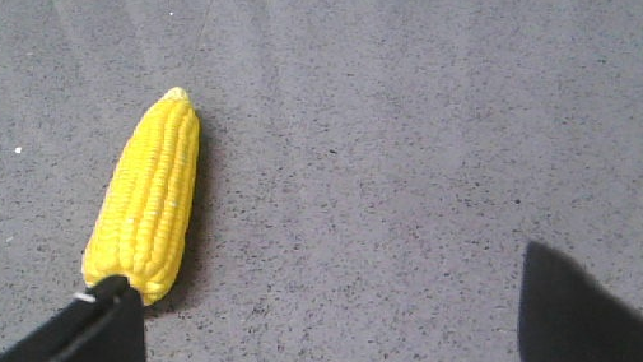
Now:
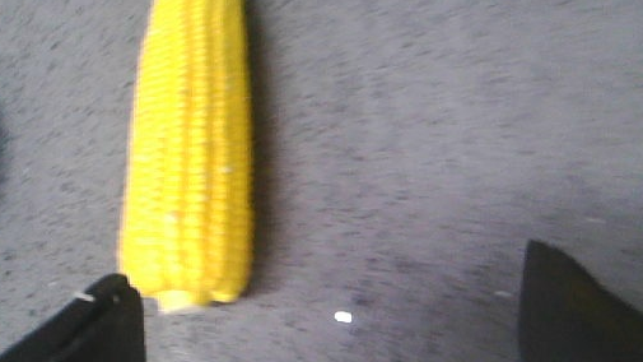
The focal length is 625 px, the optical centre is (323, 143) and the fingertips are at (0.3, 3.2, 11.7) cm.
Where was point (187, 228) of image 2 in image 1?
[140, 228]
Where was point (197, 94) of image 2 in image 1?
[162, 161]
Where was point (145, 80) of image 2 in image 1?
[126, 156]
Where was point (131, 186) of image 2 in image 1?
[103, 212]
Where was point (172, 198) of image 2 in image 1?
[133, 210]
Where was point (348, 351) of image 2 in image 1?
[242, 342]
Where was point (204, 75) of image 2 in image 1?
[168, 153]
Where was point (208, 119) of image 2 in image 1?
[167, 175]
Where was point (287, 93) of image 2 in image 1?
[222, 190]
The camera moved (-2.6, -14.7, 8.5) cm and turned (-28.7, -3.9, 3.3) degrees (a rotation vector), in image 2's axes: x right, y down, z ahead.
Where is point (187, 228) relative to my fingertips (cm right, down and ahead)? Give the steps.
Same point in image 1: (140, 228)
Lens distortion: small
Corrected for the turn = (140, 228) rotated by (28.7, 3.9, -3.3) degrees = (173, -85)
Parallax in y = -85 - 228 = -313 px
Pixels from centre = -85 - 143 = -228 px
Depth = (focal length × move down - pixels from centre × move ahead) / parallax = (625 × (-14.7) - (-228) × 8.5) / (-313) = (-9187.5 - (-1938)) / (-313) = -7249.5 / (-313) = 23.2 cm
Right of the camera = (x - centre x) × depth / focal length = (187 - 323) × 23.2 / 625 = -5.0 cm
Down from the camera = (y - centre y) × depth / focal length = (228 - 143) × 23.2 / 625 = 3.2 cm
From the fingertips = (right, down, depth) - fingertips = (-5.0, 3.2, 23.2) - (0.3, 3.2, 11.7) = (-5.3, 0.0, 11.5) cm
Between the fingers? no
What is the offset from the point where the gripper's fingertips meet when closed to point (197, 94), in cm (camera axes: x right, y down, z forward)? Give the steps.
Same point in image 1: (162, 161)
Lens distortion: small
Corrected for the turn = (162, 161) rotated by (28.7, 3.9, -3.3) degrees = (183, -164)
Parallax in y = -164 - 94 = -258 px
Pixels from centre = -164 - 143 = -307 px
Depth = (focal length × move down - pixels from centre × move ahead) / parallax = (625 × (-14.7) - (-307) × 8.5) / (-258) = (-9187.5 - (-2609.5)) / (-258) = -6578 / (-258) = 25.5 cm
Right of the camera = (x - centre x) × depth / focal length = (197 - 323) × 25.5 / 625 = -5.1 cm
Down from the camera = (y - centre y) × depth / focal length = (94 - 143) × 25.5 / 625 = -2.0 cm
From the fingertips = (right, down, depth) - fingertips = (-5.1, -2.0, 25.5) - (0.3, 3.2, 11.7) = (-5.4, -5.2, 13.8) cm
Between the fingers? no
